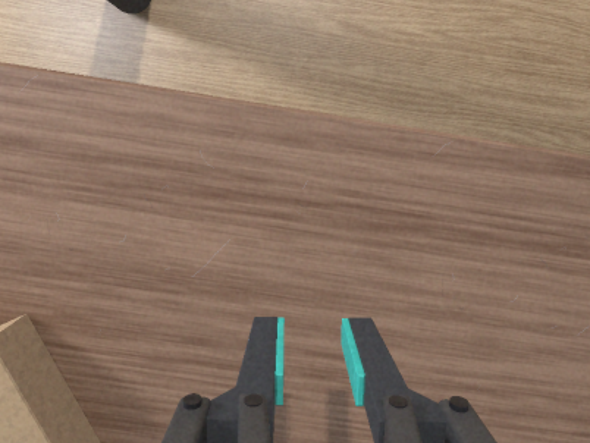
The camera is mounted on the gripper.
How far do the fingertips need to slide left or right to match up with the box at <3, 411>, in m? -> 0.147 m to the left
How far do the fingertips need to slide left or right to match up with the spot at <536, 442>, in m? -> 0.132 m to the right
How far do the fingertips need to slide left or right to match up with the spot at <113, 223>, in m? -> 0.101 m to the left
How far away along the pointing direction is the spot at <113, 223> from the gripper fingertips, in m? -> Approx. 0.077 m
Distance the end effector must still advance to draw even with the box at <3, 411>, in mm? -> Approx. 41 mm
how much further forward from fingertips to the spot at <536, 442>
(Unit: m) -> Approx. 0.073 m
